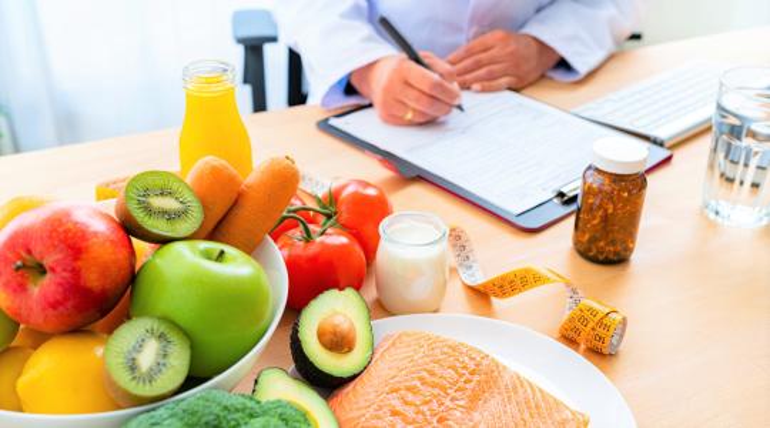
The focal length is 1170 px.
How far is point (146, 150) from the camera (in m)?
1.082
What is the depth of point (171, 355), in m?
0.702
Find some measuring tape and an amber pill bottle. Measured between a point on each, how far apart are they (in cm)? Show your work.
Measuring tape: at (525, 278), depth ≈ 87.5 cm
Amber pill bottle: at (611, 201), depth ≈ 88.9 cm
Gap across the image ≈ 8.8 cm
Depth gap = 88.9 − 87.5 = 1.4 cm
Total distance = √(gap across the image² + depth gap²) = √(8.8² + 1.4²) = 8.9 cm
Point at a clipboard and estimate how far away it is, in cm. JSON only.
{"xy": [516, 218], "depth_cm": 97.0}
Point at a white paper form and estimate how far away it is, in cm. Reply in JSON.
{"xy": [489, 146], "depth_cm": 108.5}
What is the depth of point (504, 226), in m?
0.970
